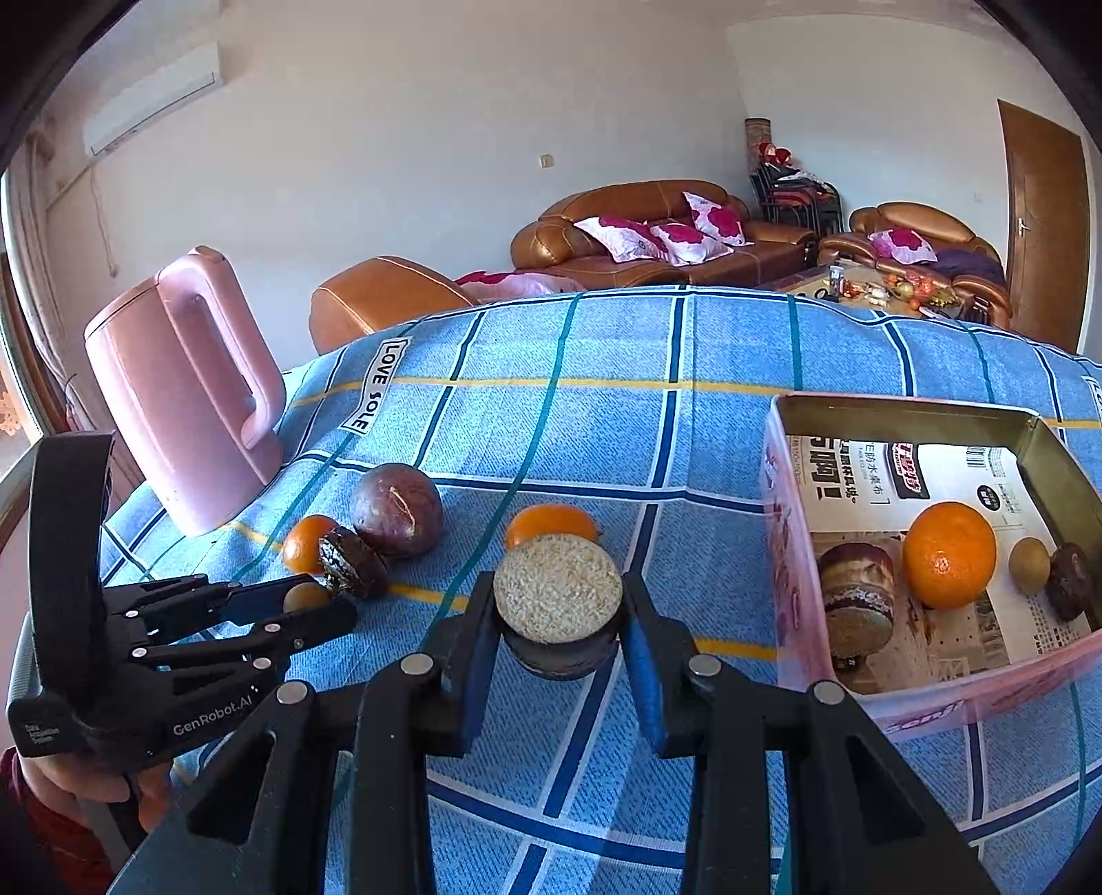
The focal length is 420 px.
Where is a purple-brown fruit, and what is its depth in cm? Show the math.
Location: (396, 501)
Edges: (397, 462), (397, 557)
Size in pixels = 557 - 462 = 95 px
True size: about 4.5 cm
Depth = focal length * true size / size in pixels = 420 * 4.5 / 95 = 19.9 cm
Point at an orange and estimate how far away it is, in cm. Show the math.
Location: (537, 520)
Edges: (507, 528), (593, 520)
Size in pixels = sqrt((593 - 507)^2 + (528 - 520)^2) = 86 px
True size: about 3.6 cm
Depth = focal length * true size / size in pixels = 420 * 3.6 / 86 = 17.6 cm
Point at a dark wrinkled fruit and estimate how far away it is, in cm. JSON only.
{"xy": [353, 566], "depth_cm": 17.3}
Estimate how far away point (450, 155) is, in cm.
175.5
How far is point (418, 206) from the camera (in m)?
1.813
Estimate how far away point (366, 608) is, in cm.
18.6
